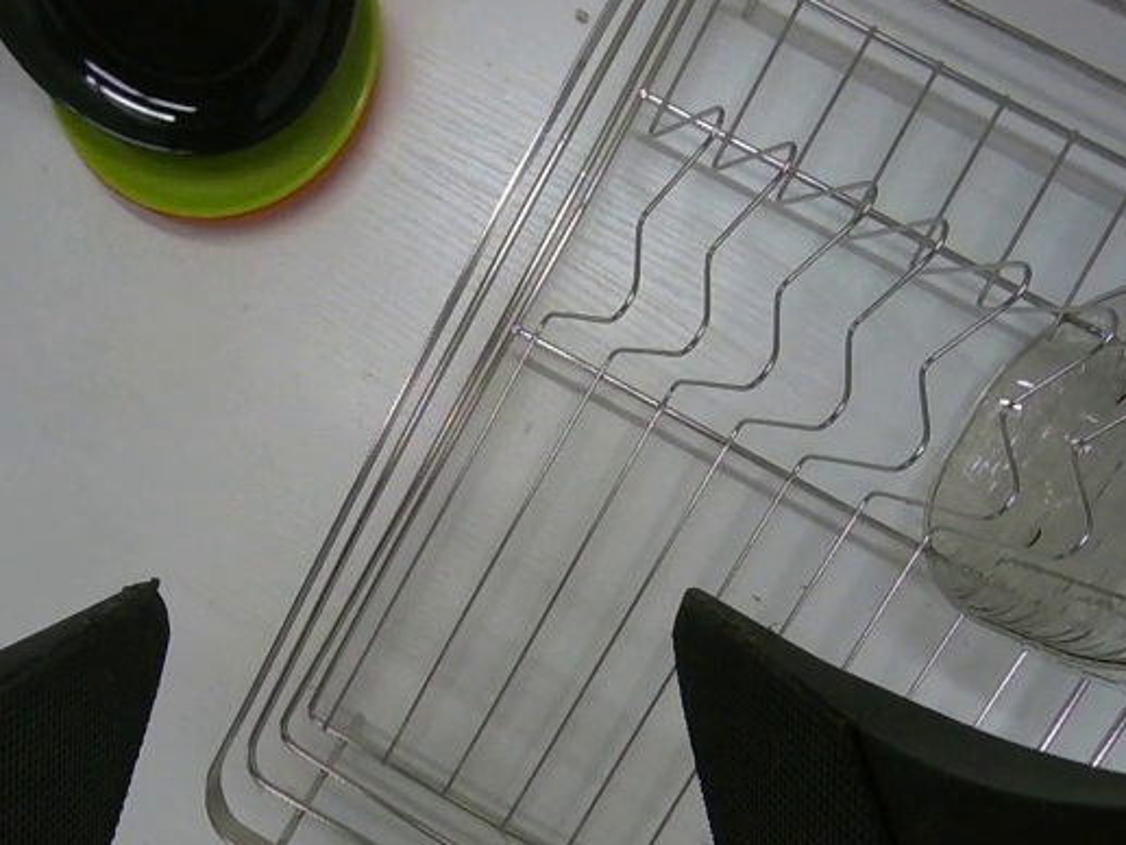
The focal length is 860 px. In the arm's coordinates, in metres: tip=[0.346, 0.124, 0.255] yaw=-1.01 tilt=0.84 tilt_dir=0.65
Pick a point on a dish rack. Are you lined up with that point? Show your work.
Dish rack: pixel (789, 221)
Spot straight below the gripper: (492, 522)
Error right in the picture: about 0.126 m
Error up in the picture: about 0.133 m
Picture right, in the arm's axes = (cos(yaw), sin(yaw)) = (cos(-1.01), sin(-1.01)) = (0.532, -0.847)
Picture up, in the arm's axes = (-sin(yaw), cos(yaw)) = (0.847, 0.532)
Move = error right * picture right + error up * picture up = 0.126 * (0.532, -0.847) + 0.133 * (0.847, 0.532) = (0.180, -0.036) m
Goal = tip + move = (0.346, 0.124) + (0.180, -0.036) = (0.526, 0.088) m
Distance to move = sqrt(0.180^2 + (-0.036)^2) = 0.184 m
Lined up (within 0.02 m)? 0.184 >= 0.02, so no
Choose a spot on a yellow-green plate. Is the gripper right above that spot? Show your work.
Yellow-green plate: pixel (247, 181)
Spot straight below the gripper: (492, 522)
Error right in the picture: about -0.108 m
Error up in the picture: about 0.149 m
Picture right, in the arm's axes = (cos(yaw), sin(yaw)) = (cos(-1.01), sin(-1.01)) = (0.532, -0.847)
Picture up, in the arm's axes = (-sin(yaw), cos(yaw)) = (0.847, 0.532)
Move = error right * picture right + error up * picture up = -0.108 * (0.532, -0.847) + 0.149 * (0.847, 0.532) = (0.069, 0.171) m
Goal = tip + move = (0.346, 0.124) + (0.069, 0.171) = (0.415, 0.295) m
Distance to move = sqrt(0.069^2 + 0.171^2) = 0.184 m
Lined up (within 0.02 m)? 0.184 >= 0.02, so no
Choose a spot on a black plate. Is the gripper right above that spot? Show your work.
Black plate: pixel (184, 64)
Spot straight below the gripper: (492, 522)
Error right in the picture: about -0.134 m
Error up in the picture: about 0.197 m
Picture right, in the arm's axes = (cos(yaw), sin(yaw)) = (cos(-1.01), sin(-1.01)) = (0.532, -0.847)
Picture up, in the arm's axes = (-sin(yaw), cos(yaw)) = (0.847, 0.532)
Move = error right * picture right + error up * picture up = -0.134 * (0.532, -0.847) + 0.197 * (0.847, 0.532) = (0.096, 0.218) m
Goal = tip + move = (0.346, 0.124) + (0.096, 0.218) = (0.442, 0.342) m
Distance to move = sqrt(0.096^2 + 0.218^2) = 0.238 m
Lined up (within 0.02 m)? 0.238 >= 0.02, so no
